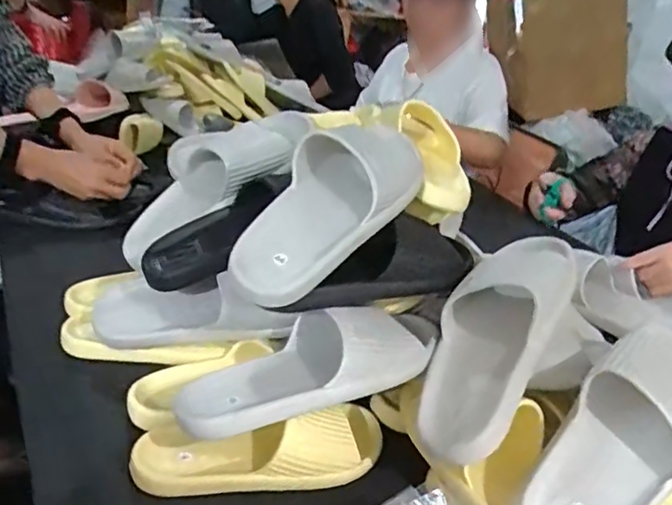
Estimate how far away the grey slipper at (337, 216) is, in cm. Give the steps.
Edge pixels: (235, 283), (404, 134)
True size parallel to the image plane ≈ 22.5 cm
Apparent size = sqrt((404 - 235)^2 + (283 - 134)^2) = 225 px
Focal length ≈ 600 px
Depth = focal length * true size / apparent size = 600 * 22.5 / 225 = 60.0 cm
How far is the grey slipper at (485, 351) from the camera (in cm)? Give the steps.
Edge pixels: (547, 236), (438, 459)
True size parallel to the image plane ≈ 23.9 cm
Apparent size = sqrt((547 - 438)^2 + (459 - 236)^2) = 248 px
Depth = focal length * true size / apparent size = 600 * 23.9 / 248 = 57.8 cm
